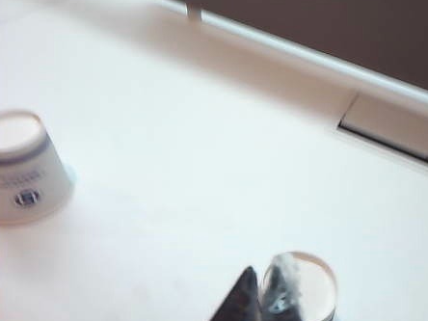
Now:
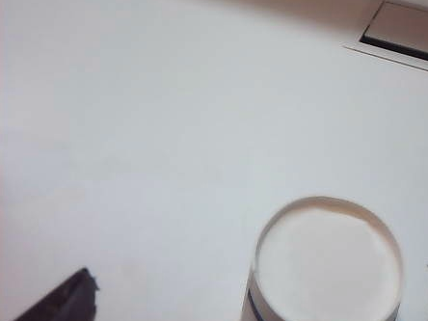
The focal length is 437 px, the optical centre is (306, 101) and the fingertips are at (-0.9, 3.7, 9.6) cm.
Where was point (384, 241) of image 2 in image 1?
[329, 278]
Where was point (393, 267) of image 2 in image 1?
[332, 291]
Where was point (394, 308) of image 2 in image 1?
[332, 310]
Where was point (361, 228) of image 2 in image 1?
[318, 270]
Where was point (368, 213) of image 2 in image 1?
[323, 262]
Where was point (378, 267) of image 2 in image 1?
[325, 291]
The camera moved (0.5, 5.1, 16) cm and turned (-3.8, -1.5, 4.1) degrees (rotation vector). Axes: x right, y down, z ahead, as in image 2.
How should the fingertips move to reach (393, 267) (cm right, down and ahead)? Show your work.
Same point in image 1: (332, 291)
Lens distortion: small
Without the rotation = (332, 291) rotated by (3.8, 1.5, -4.1) degrees = (355, 255)
Shift in x = 355 − 393 = -38 px
Pixels from centre = 355 − 306 = 49 px
Depth = (focal length × move right − pixels from centre × move ahead) / shift = (437 × 0.5 − 49 × 16) / (-38) = (218.5 − 784) / (-38) = -565.5 / (-38) = 14.9 cm
Right of the camera = (x − centre x) × depth / focal length = (393 − 306) × 14.9 / 437 = 3.0 cm
Down from the camera = (y − centre y) × depth / focal length = (267 − 101) × 14.9 / 437 = 5.7 cm
From the fingertips = (right, down, depth) − fingertips = (3.0, 5.7, 14.9) − (-0.9, 3.7, 9.6) = (3.9, 2.0, 5.3) cm
Between the fingers? no
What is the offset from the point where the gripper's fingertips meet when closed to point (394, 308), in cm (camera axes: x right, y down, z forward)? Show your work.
Same point in image 1: (332, 310)
Lens distortion: small
Without the rotation = (332, 310) rotated by (3.8, 1.5, -4.1) degrees = (356, 273)
Shift in x = 356 − 394 = -38 px
Pixels from centre = 356 − 306 = 50 px
Depth = (focal length × move right − pixels from centre × move ahead) / shift = (437 × 0.5 − 50 × 16) / (-38) = (218.5 − 800) / (-38) = -581.5 / (-38) = 15.3 cm
Right of the camera = (x − centre x) × depth / focal length = (394 − 306) × 15.3 / 437 = 3.1 cm
Down from the camera = (y − centre y) × depth / focal length = (308 − 101) × 15.3 / 437 = 7.2 cm
From the fingertips = (right, down, depth) − fingertips = (3.1, 7.2, 15.3) − (-0.9, 3.7, 9.6) = (4.0, 3.5, 5.7) cm
Between the fingers? no
